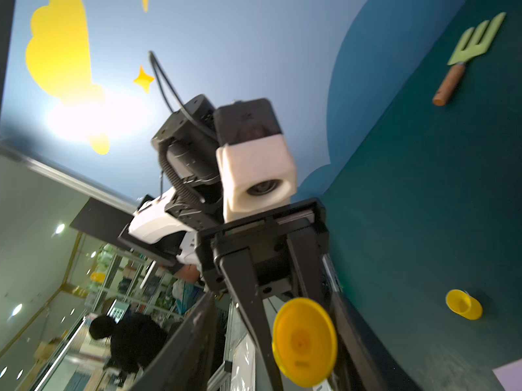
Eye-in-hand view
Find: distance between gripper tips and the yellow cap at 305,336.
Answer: It's 17mm.
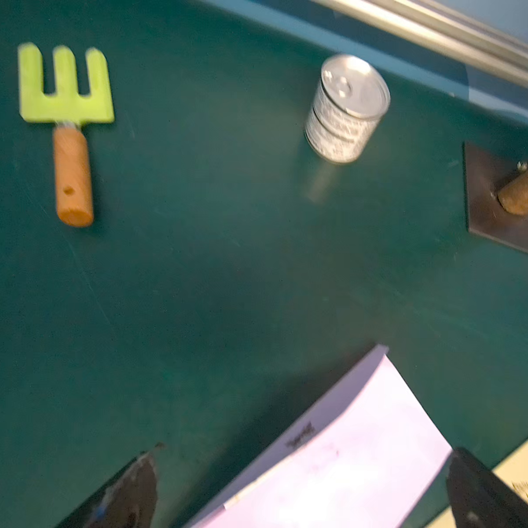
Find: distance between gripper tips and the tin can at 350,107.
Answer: It's 273mm.
